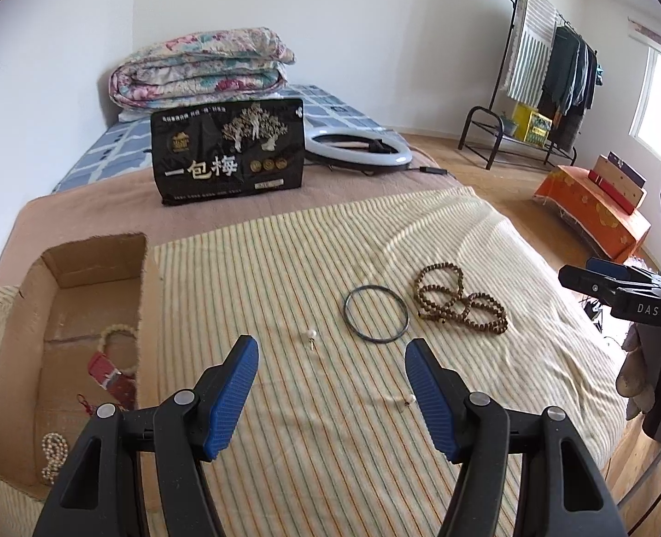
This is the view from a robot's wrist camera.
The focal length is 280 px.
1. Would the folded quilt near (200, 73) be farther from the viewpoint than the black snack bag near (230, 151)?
yep
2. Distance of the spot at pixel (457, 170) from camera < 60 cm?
nope
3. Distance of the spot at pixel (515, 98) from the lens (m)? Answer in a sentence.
The camera sees the spot at pixel (515, 98) at a depth of 1.41 m.
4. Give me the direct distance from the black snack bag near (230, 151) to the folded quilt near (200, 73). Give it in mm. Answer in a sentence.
A straight line from the black snack bag near (230, 151) to the folded quilt near (200, 73) would be 789 mm long.
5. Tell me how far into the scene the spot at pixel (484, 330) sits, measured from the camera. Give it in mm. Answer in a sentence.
In camera coordinates, the spot at pixel (484, 330) has a depth of 285 mm.
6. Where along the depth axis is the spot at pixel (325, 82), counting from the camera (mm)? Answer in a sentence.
The spot at pixel (325, 82) has a depth from the camera of 1433 mm.
